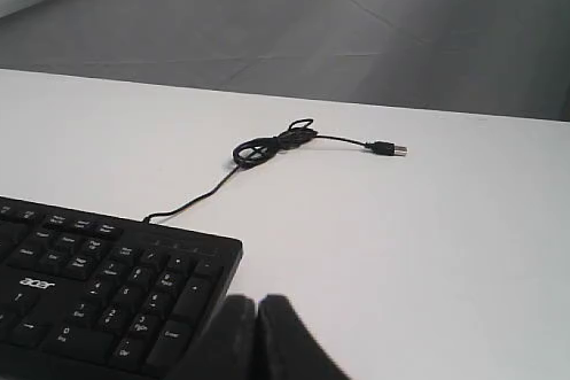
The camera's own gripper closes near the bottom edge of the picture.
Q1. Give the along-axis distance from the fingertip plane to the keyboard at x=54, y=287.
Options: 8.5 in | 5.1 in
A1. 8.5 in

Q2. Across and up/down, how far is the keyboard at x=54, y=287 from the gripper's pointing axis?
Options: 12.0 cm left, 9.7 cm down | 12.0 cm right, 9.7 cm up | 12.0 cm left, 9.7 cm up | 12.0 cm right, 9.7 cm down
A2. 12.0 cm left, 9.7 cm down

